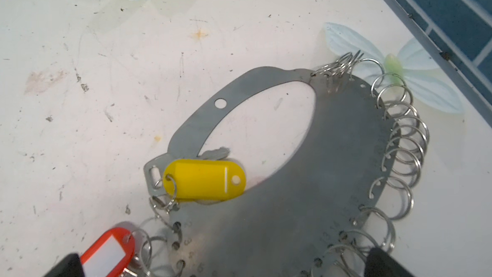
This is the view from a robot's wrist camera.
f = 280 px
<question>Working left-to-right across the frame, which of the yellow-tagged key near (205, 179) and the red tag near (102, 263) gets handled last, the red tag near (102, 263) or the yellow-tagged key near (205, 179)?</question>
<answer>the yellow-tagged key</answer>
<question>When the yellow-tagged key near (205, 179) is pulled away from the red tag near (102, 263), which side of the yellow-tagged key near (205, 179) goes first, left or right?</question>
<answer>right</answer>
<question>If a sonar at the camera pinged, whose echo would come back last, the red tag near (102, 263) or the yellow-tagged key near (205, 179)?</question>
<answer>the yellow-tagged key</answer>
<question>Is it correct to say that the red tag near (102, 263) sits farther from the camera than the yellow-tagged key near (205, 179)?</question>
<answer>no</answer>
